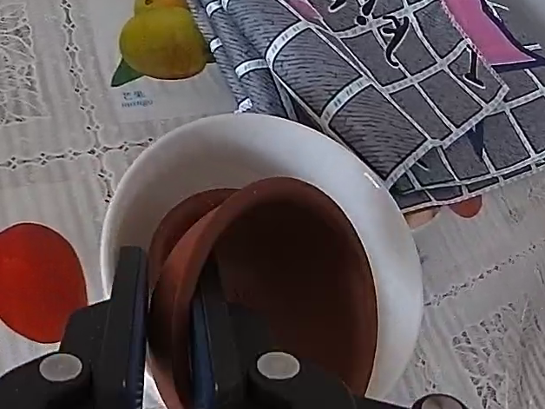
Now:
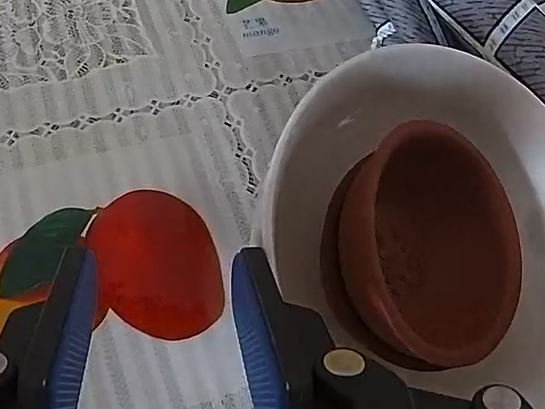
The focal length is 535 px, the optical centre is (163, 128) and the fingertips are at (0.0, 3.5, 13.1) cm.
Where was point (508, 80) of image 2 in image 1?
[336, 144]
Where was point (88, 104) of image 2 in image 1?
out of view
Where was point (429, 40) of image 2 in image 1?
[275, 112]
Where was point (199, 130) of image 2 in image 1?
[77, 179]
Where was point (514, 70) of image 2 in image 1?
[343, 136]
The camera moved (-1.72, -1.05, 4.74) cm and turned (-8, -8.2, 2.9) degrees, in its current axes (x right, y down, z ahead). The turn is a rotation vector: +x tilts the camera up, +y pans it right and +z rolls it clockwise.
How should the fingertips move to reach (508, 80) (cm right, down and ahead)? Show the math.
Match in image 1: (336, 144)
Lens distortion: too large to triangulate
Estimated depth ≈ 14.8 cm
Right of the camera ≈ 11.3 cm
Down from the camera ≈ -1.6 cm
From the fingertips = (right, down, depth) − fingertips = (11.3, -1.6, 14.8) − (0.0, 3.5, 13.1) = (11.3, -5.1, 1.7) cm
Is that point where the fingertips would close? no
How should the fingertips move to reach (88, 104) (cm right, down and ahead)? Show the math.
Match in image 1: out of view, so can't triangulate
Estimated depth ≈ 20.3 cm
Right of the camera = (x − centre x) × depth / focal length = (88 − 163) × 20.3 / 535 = -2.8 cm
Down from the camera = (y − centre y) × depth / focal length = (104 − 128) × 20.3 / 535 = -0.9 cm
From the fingertips = (right, down, depth) − fingertips = (-2.8, -0.9, 20.3) − (0.0, 3.5, 13.1) = (-2.8, -4.4, 7.2) cm
Is that point where the fingertips would close? no
